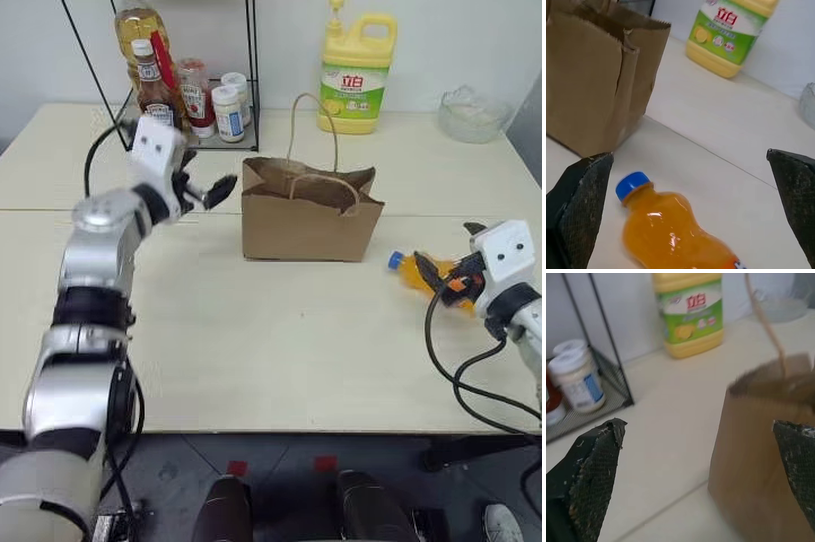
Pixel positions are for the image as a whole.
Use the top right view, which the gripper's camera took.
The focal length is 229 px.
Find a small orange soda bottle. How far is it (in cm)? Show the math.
Location: (670, 235)
Edge pixels: (643, 265), (695, 219)
Apparent size = √((695 - 643)² + (265 - 219)²) = 69 px
True size ≈ 4.8 cm
Depth = focal length · true size / apparent size = 229 · 4.8 / 69 = 15.9 cm
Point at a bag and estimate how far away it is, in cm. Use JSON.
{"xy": [572, 74], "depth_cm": 17.1}
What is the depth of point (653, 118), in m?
0.31
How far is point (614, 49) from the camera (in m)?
0.15
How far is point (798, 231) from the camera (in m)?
0.08
